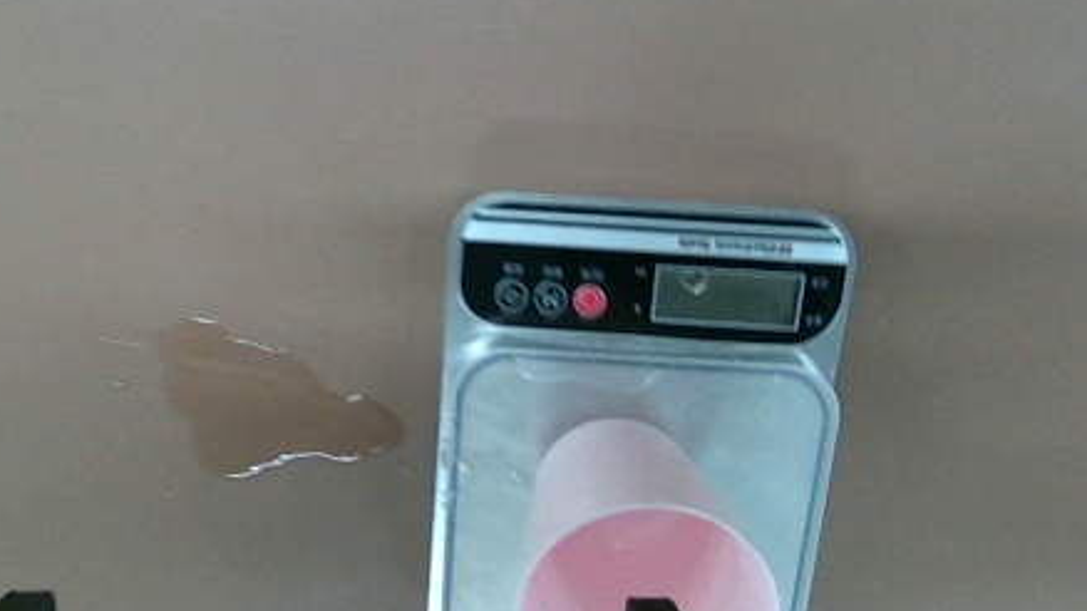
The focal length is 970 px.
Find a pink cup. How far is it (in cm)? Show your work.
Pixel: (658, 505)
Edges: (521, 595), (745, 539)
Span in the image = √((745 − 521)² + (595 − 539)²) = 231 px
Actual span ≈ 7.0 cm
Depth = focal length × actual span ÷ span in the image = 970 × 7.0 ÷ 231 = 29.4 cm
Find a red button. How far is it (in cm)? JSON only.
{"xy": [586, 299], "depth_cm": 35.5}
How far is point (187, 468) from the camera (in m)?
0.410
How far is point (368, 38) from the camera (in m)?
0.355
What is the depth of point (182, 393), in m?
0.400
